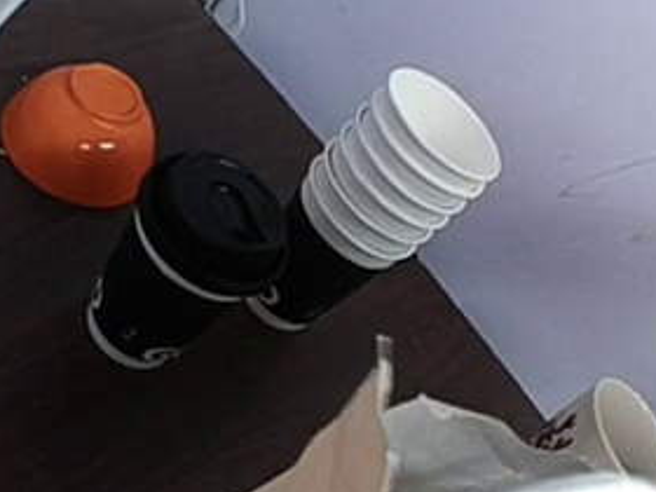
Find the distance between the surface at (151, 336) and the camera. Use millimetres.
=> Approx. 432 millimetres
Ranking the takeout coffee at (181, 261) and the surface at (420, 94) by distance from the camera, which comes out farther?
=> The surface at (420, 94)
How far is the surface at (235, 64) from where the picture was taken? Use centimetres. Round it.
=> Approx. 75 centimetres
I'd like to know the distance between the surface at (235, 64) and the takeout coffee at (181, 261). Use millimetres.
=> Approx. 409 millimetres
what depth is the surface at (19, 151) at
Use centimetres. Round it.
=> Approx. 50 centimetres
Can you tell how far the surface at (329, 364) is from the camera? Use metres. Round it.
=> Approx. 0.57 metres
